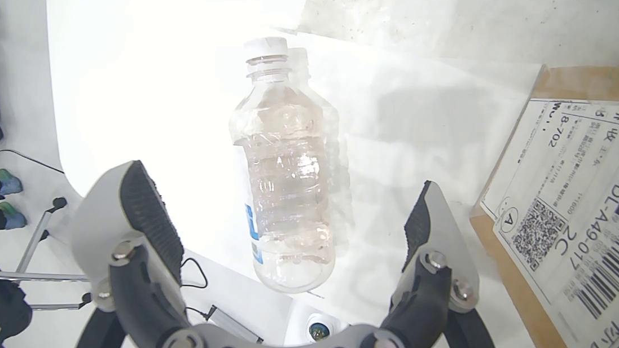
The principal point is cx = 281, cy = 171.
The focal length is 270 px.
> Report the vector from the camera to the bottle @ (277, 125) as three numbers in centimeters, with axes x right, y down, z forward.
(-0.6, -2.8, 17.0)
> Assuming the axes x right, y down, z forward, what is the location of the white shipping sticker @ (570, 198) in centimeters relative to the camera?
(11.8, 1.2, 10.4)
